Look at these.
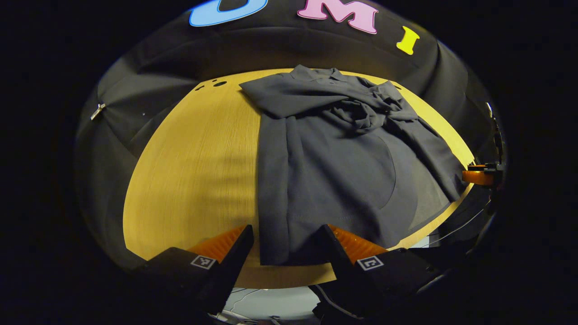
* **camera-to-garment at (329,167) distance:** 7.4 in
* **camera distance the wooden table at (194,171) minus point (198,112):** -4.4 in
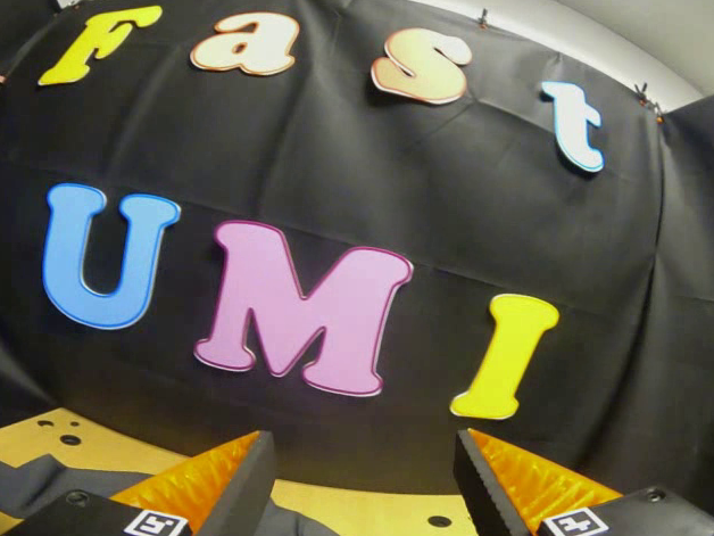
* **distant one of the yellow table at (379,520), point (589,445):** point (589,445)
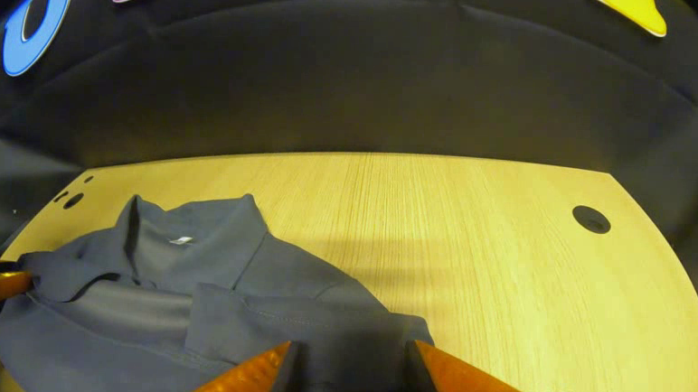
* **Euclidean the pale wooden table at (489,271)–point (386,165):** 7.5 in
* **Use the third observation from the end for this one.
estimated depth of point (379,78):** 21.6 in
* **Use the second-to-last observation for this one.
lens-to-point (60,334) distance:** 23.0 in
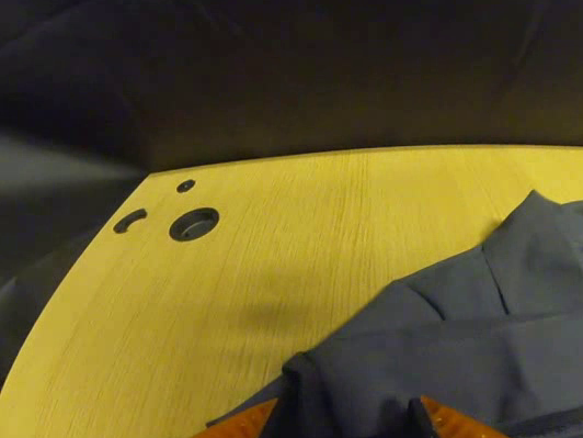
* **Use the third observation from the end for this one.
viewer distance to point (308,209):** 24.7 in
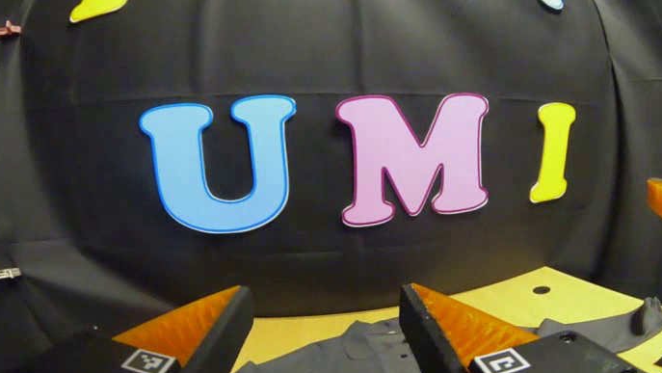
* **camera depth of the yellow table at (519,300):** 27.0 in
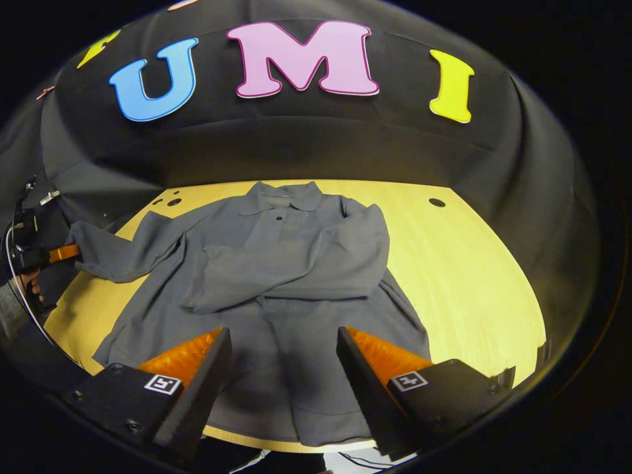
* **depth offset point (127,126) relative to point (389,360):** 11.2 in
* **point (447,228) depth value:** 17.6 in
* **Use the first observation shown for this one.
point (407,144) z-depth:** 8.7 in
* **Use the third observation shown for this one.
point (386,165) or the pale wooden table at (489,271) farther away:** point (386,165)
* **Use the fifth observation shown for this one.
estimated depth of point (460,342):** 3.4 in
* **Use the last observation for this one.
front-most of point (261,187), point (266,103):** point (266,103)
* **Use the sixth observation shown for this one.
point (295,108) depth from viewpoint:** 17.5 in
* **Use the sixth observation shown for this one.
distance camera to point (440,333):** 9.0 in
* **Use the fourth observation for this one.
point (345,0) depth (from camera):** 9.2 in
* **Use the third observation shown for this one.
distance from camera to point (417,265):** 8.6 in
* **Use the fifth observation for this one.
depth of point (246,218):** 25.4 in
